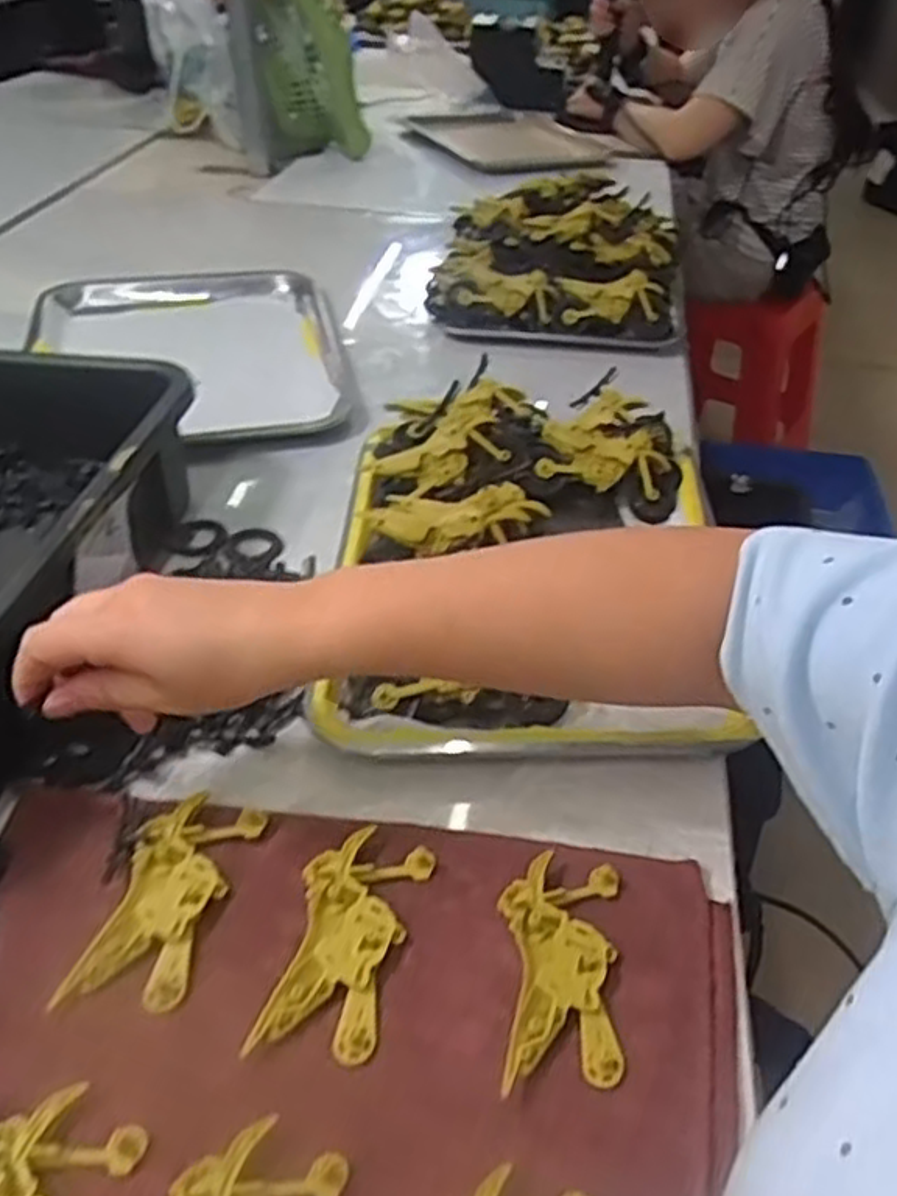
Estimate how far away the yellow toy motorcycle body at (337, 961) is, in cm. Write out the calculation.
Edge pixels: (420, 847), (345, 1067)
Real size: about 10.3 cm
Size in pixels = sqrt((420 - 345)^2 + (1067 - 847)^2) = 232 px
Focal length: about 940 px
Distance = focal length * real size / size in pixels = 940 * 10.3 / 232 = 41.7 cm
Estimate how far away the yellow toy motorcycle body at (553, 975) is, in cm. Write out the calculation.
Edge pixels: (602, 865), (605, 1092)
Real size: about 9.9 cm
Size in pixels = sqrt((605 - 602)^2 + (1092 - 865)^2) = 227 px
Distance = focal length * real size / size in pixels = 940 * 9.9 / 227 = 41.0 cm
